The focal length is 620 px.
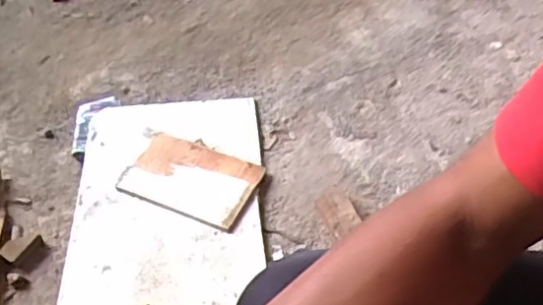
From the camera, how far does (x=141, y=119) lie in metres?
0.98

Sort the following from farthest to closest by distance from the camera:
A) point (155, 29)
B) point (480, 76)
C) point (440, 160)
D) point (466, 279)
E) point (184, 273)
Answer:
point (155, 29)
point (480, 76)
point (440, 160)
point (184, 273)
point (466, 279)

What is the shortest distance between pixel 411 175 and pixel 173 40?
50.4 centimetres

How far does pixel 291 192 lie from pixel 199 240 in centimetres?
14.8

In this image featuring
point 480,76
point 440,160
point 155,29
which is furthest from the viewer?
point 155,29

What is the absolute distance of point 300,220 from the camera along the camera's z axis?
850 millimetres

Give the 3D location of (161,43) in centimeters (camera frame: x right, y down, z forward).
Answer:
(-19.7, -19.4, 111.5)

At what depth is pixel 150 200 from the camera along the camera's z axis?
87.8 centimetres

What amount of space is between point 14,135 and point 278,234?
1.509 feet

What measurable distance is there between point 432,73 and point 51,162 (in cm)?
61.7

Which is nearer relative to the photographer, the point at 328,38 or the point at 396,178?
the point at 396,178

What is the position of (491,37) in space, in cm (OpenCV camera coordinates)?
(36.9, -19.3, 103.0)

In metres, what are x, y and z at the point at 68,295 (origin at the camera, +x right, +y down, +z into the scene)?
(-0.258, 0.183, 0.791)

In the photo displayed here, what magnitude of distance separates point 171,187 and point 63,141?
225 millimetres

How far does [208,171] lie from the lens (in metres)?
0.90

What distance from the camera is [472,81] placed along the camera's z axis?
0.98 metres

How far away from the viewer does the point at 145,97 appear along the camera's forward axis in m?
1.03

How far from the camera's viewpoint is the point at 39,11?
3.876ft

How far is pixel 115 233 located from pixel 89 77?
34.2 centimetres

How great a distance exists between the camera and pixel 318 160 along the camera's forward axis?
909mm

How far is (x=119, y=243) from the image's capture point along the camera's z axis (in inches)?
32.83

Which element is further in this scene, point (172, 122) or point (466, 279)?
point (172, 122)

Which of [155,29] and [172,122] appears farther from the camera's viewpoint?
[155,29]
